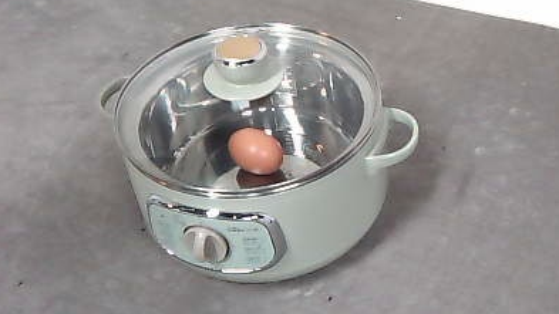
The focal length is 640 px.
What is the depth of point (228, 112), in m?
0.649
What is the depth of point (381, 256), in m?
0.626
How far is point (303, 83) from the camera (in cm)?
63.7
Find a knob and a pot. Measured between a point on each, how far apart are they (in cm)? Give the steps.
Knob: at (209, 246), depth: about 52.8 cm
Pot: at (222, 71), depth: about 53.9 cm
Offset across the image: about 14.7 cm
Depth offset = 53.9 - 52.8 = 1.1 cm
Total distance = sqrt(offset across the image^2 + depth offset^2) = sqrt(14.7^2 + 1.1^2) = 14.7 cm
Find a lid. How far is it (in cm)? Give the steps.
Position in the image: (303, 73)
Opposite edges: (115, 124), (378, 98)
Span in the image = sqrt((378 - 115)^2 + (124 - 98)^2) = 264 px
Physical span: about 23.5 cm
Distance from the camera = focal length * physical span / span in the image = 640 * 23.5 / 264 = 57.0 cm
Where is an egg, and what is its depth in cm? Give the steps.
Position in the image: (256, 151)
Opposite edges: (229, 151), (282, 151)
Span in the image = 282 - 229 = 53 px
Physical span: about 5.1 cm
Distance from the camera = focal length * physical span / span in the image = 640 * 5.1 / 53 = 61.6 cm
